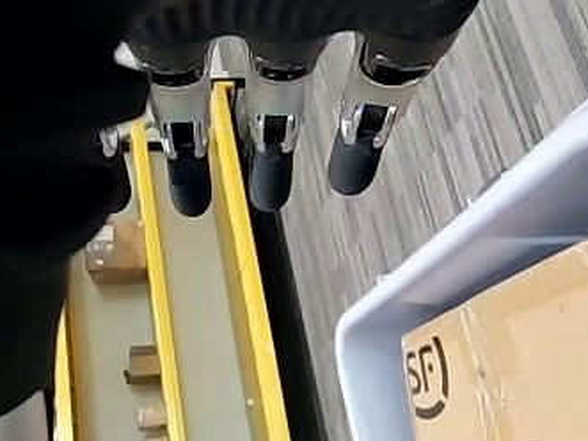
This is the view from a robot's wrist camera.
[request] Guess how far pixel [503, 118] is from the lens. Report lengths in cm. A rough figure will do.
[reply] Around 90 cm
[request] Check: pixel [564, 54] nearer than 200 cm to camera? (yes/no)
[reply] Yes
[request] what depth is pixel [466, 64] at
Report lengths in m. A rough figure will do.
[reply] Around 0.98 m
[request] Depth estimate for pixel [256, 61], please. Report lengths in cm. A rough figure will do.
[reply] Around 14 cm
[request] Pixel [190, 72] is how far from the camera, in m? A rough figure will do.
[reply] Around 0.14 m
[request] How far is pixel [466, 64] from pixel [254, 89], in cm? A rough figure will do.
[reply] Around 89 cm
